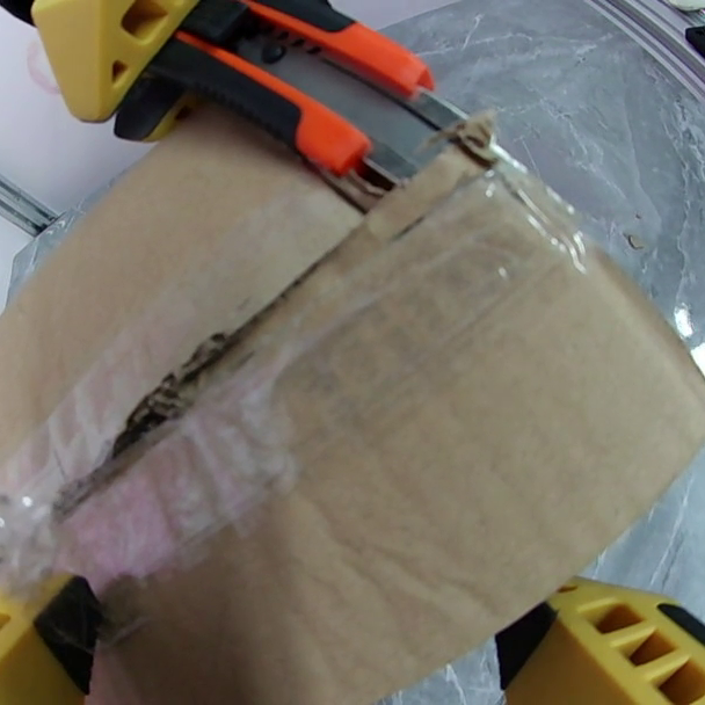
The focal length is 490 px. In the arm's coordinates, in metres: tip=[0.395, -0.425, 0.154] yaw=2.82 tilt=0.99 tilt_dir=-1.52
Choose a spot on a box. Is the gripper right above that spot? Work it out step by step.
Box: at (322, 436)
Spot straight below the gripper: (309, 602)
Error right in the picture ≈ 0.017 m
Error up in the picture ≈ 0.027 m
Picture right, in the arm's axes = (cos(yaw), sin(yaw)) = (cos(2.82), sin(2.82)) = (-0.949, 0.316)
Picture up, in the arm's axes = (-sin(yaw), cos(yaw)) = (-0.316, -0.949)
Move = error right × picture right + error up × picture up = 0.017 × (-0.949, 0.316) + 0.027 × (-0.316, -0.949) = (-0.025, -0.020) m
New position = tip + move = (0.395, -0.425) + (-0.025, -0.020) = (0.370, -0.445) m
Distance to move = √((-0.025)² + (-0.020)²) = 0.032 m
Lined up (within 0.02 m)? 0.032 ≥ 0.02, so no
